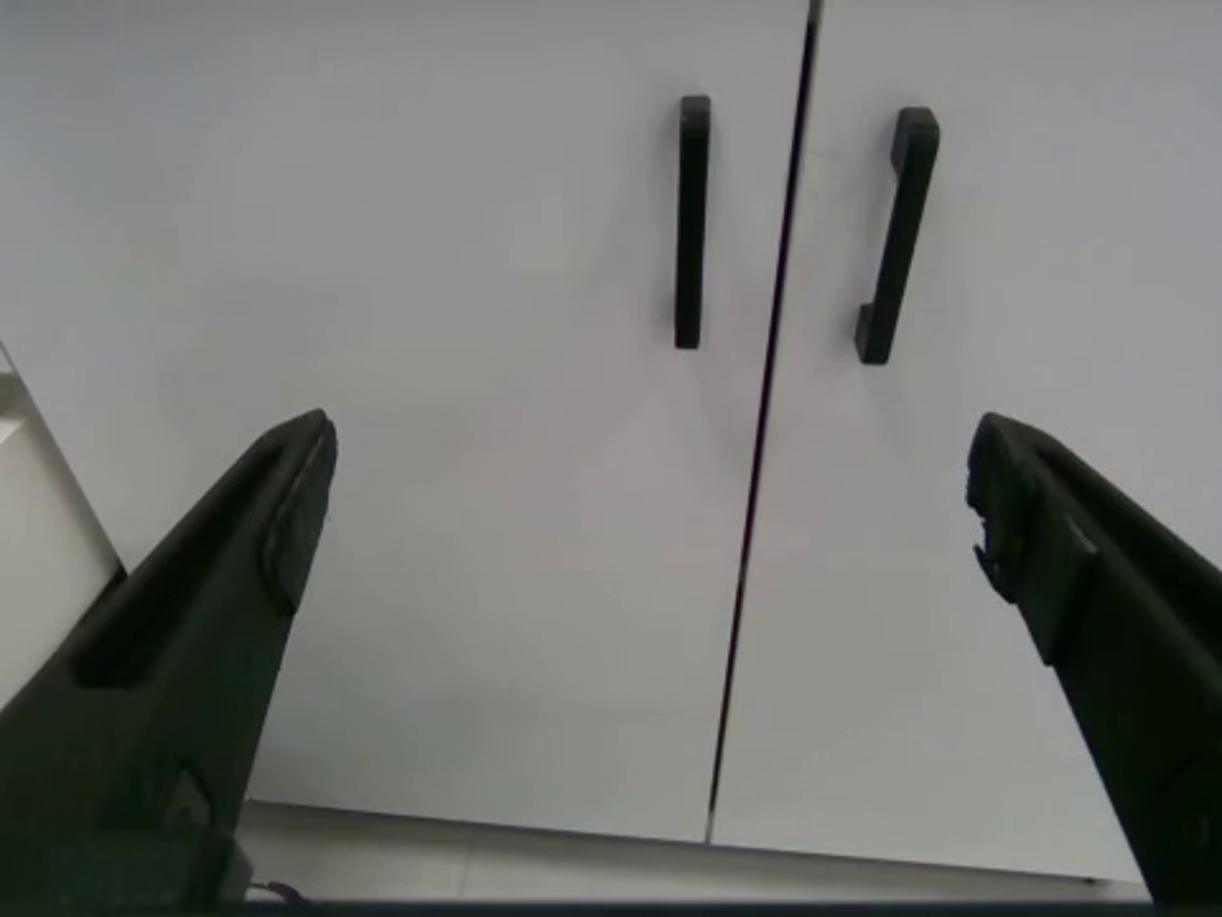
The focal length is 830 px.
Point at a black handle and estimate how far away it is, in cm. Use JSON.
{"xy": [917, 136], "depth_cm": 32.5}
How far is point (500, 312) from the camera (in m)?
0.405
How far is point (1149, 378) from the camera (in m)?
0.409
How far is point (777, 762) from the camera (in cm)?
64.0
